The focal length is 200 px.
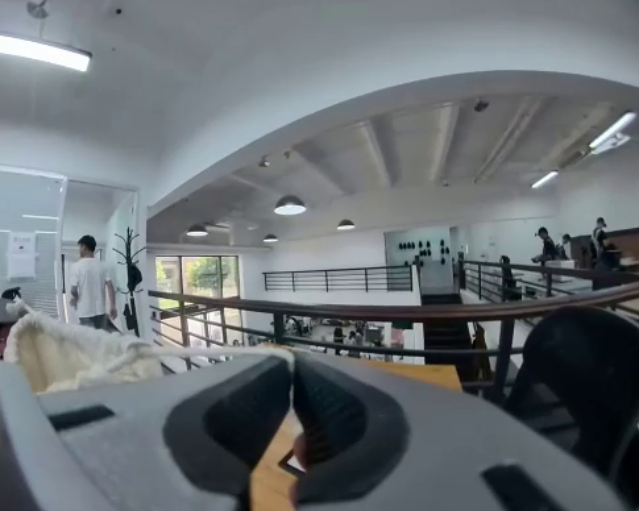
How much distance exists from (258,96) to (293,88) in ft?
1.09

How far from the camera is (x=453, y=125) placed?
3090 mm

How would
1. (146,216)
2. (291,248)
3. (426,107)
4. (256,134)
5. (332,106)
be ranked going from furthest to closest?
1. (291,248)
2. (426,107)
3. (146,216)
4. (256,134)
5. (332,106)

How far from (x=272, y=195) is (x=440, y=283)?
21.425 ft

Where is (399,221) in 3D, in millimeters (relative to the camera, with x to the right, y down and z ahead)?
(2720, -1125, 6541)

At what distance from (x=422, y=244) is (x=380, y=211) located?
1.95 metres

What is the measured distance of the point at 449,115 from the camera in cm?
283.0

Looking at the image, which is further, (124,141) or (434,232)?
(434,232)

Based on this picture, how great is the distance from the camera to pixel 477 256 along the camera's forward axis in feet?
19.64

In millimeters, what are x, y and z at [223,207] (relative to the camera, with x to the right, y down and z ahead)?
(-3211, -1640, 6130)

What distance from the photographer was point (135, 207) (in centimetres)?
190.0

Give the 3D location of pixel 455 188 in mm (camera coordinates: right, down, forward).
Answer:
(4484, -2154, 5835)

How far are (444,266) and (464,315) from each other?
22.744 feet

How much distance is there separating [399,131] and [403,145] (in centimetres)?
60.6

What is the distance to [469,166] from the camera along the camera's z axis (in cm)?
486.3

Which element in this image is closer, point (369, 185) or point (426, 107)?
point (426, 107)

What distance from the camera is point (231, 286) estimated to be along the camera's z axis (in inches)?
296.14

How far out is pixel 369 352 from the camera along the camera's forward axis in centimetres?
100.9

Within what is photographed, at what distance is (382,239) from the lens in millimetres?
6908

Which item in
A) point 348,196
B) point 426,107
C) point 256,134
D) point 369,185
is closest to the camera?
point 256,134

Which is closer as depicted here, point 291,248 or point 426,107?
point 426,107

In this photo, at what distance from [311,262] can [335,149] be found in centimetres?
457.7

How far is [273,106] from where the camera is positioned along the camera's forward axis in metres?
1.22
